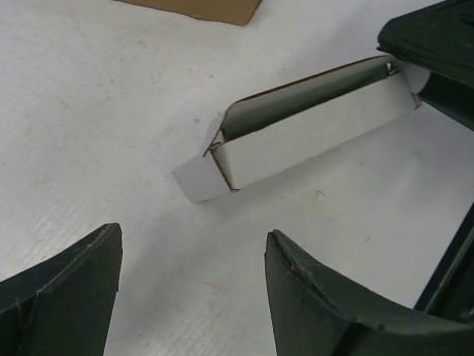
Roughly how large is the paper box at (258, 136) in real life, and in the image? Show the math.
Actual span ≈ 14.9 cm
Opposite edges: (175, 170), (408, 77)
Span in pixels = √((408 - 175)² + (170 - 77)²) = 251 px
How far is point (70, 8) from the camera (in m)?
0.284
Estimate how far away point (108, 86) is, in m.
0.277
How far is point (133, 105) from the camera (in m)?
0.278
